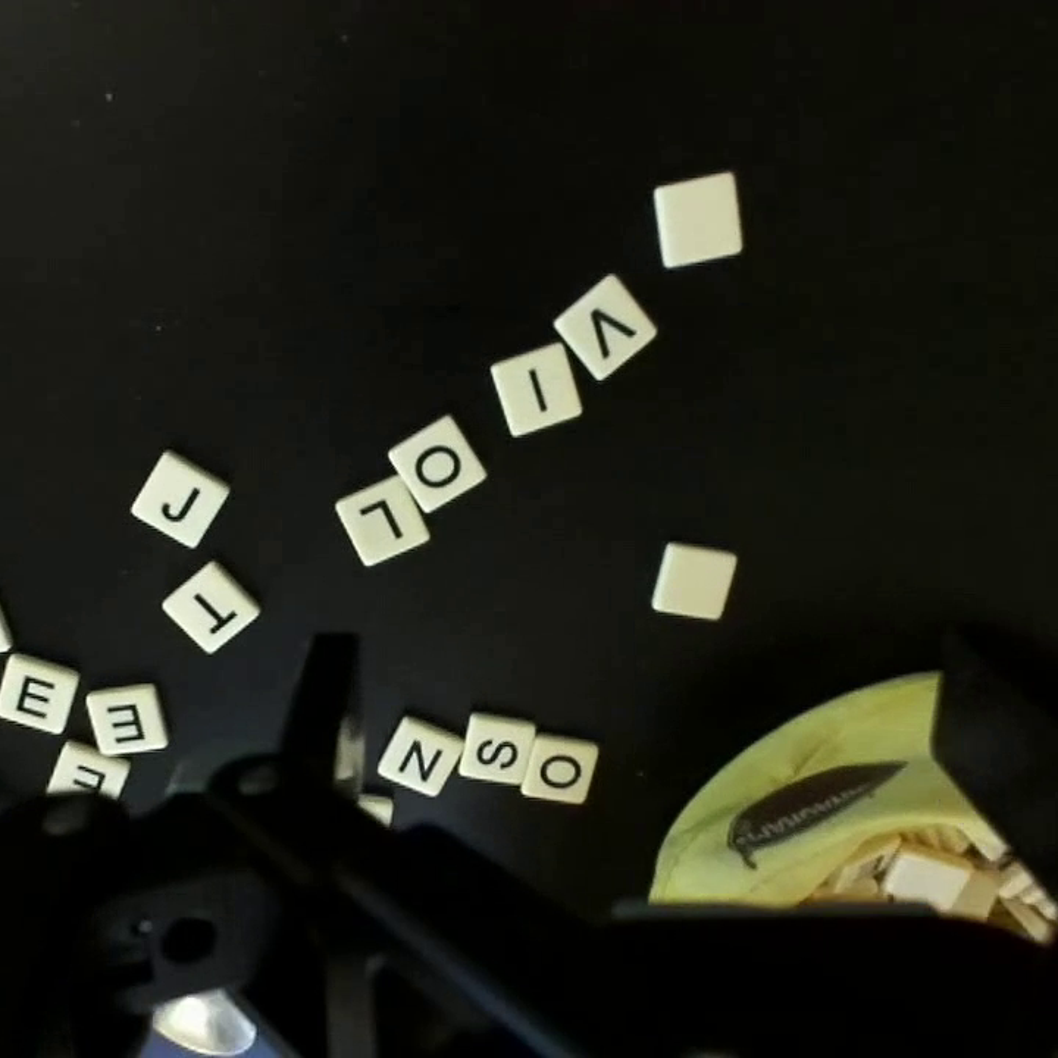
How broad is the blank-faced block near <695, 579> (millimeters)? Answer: 20 millimeters
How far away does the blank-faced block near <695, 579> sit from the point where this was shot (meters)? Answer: 0.289 meters
